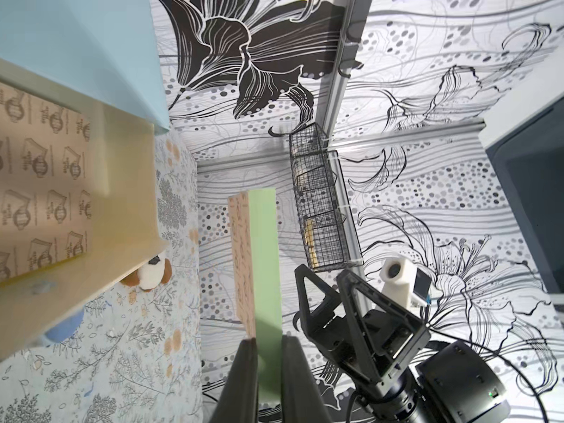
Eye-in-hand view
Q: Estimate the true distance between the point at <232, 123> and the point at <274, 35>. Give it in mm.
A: Approximately 252 millimetres
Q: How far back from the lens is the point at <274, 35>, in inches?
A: Approximately 18.2 inches
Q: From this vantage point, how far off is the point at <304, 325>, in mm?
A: Approximately 301 millimetres
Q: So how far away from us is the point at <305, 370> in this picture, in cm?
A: Approximately 7.6 centimetres
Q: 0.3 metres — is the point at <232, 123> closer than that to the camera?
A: No
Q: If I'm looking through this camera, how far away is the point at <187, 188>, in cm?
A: Approximately 66.2 centimetres
